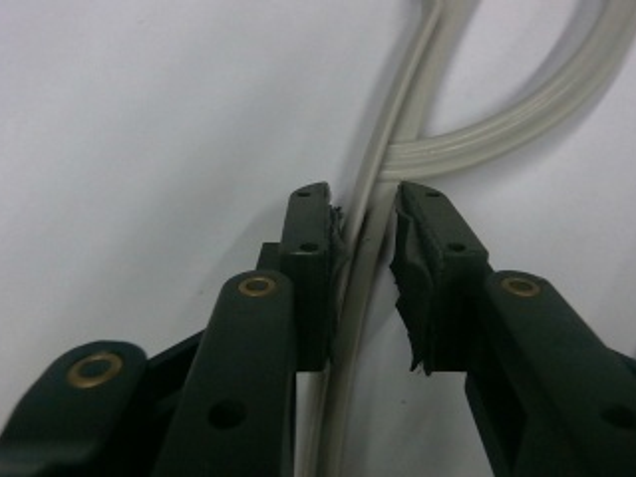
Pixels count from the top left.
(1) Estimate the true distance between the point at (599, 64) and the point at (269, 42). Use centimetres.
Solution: 8.8
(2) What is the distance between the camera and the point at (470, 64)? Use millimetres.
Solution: 115
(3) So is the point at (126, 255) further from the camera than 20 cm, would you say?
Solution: No.
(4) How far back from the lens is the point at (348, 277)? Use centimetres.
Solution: 10.1
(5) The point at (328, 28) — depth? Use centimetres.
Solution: 11.8
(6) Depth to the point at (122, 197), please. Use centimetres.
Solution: 11.6
